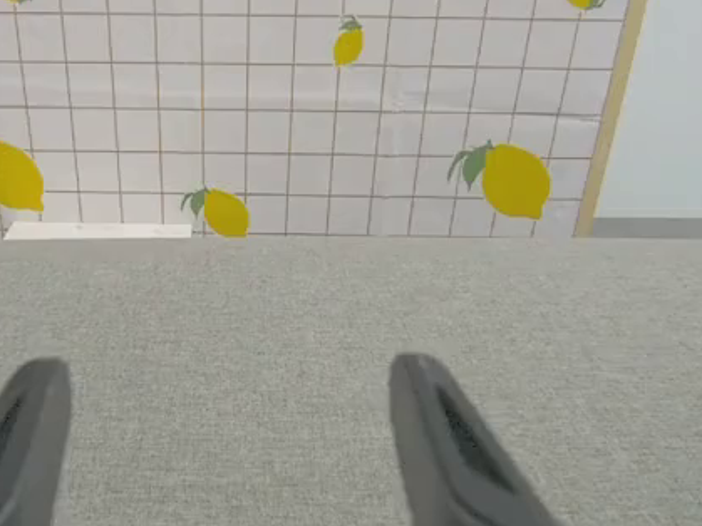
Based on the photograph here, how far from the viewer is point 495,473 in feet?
0.305

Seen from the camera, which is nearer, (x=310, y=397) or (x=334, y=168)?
(x=310, y=397)

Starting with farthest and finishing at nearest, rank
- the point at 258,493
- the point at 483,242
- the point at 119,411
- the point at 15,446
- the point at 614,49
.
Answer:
1. the point at 614,49
2. the point at 483,242
3. the point at 119,411
4. the point at 258,493
5. the point at 15,446

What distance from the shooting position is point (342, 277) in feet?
1.366

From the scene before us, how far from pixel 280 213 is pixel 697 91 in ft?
1.925

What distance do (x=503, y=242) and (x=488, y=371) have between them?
0.151 m

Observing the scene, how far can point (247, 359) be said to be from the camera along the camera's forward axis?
0.335 m

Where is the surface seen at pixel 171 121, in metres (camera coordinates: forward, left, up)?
(0.920, 0.204, 0.162)

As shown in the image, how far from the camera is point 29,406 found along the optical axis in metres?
0.090

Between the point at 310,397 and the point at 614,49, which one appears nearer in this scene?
the point at 310,397

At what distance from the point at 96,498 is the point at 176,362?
0.272 ft

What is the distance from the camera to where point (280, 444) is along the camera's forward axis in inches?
11.36

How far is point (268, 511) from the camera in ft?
0.847

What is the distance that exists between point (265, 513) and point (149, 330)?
0.404 ft

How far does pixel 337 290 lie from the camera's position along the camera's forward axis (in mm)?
401

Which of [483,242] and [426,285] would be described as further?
[483,242]

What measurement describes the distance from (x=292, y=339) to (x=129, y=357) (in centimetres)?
7.0

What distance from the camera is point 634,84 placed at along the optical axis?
3.810 ft

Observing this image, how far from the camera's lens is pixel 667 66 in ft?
3.800

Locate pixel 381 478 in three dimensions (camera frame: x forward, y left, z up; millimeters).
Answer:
(278, -10, -73)

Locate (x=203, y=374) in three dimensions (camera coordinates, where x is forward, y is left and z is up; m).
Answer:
(0.323, 0.059, -0.044)

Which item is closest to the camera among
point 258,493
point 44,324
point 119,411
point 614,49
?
point 258,493

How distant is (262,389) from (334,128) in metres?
0.665
